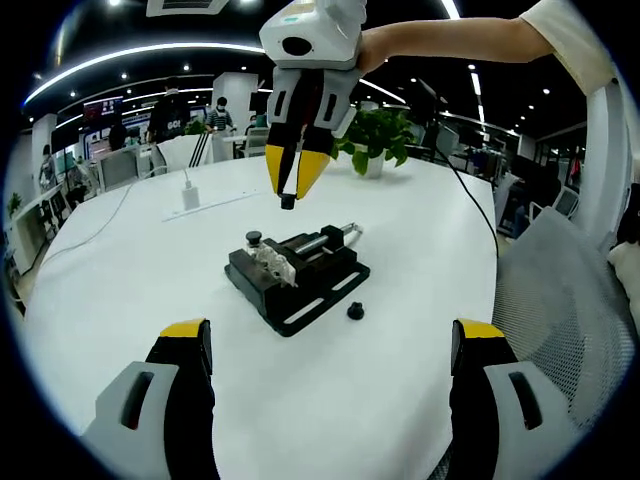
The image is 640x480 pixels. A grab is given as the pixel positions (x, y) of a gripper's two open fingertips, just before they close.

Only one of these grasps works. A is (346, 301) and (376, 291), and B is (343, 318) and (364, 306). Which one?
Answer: B

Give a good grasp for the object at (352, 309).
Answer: [[335, 320], [371, 305]]

